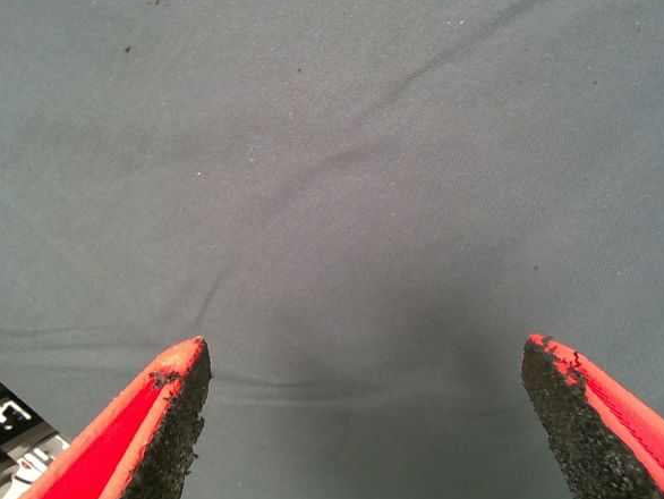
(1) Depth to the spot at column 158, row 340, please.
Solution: 7.2 inches from the camera.
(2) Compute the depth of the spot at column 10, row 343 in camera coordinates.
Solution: It's 7.4 inches away.
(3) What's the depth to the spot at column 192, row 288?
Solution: Roughly 7.0 inches.
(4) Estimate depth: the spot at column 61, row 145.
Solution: Approximately 6.9 inches.
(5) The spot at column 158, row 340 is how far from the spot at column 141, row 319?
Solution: I'd say 0.5 inches.
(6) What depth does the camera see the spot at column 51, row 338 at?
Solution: Estimated at 7.4 inches.
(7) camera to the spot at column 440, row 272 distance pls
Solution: Roughly 6.6 inches.
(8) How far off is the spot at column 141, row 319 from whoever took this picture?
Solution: About 7.2 inches from the camera.
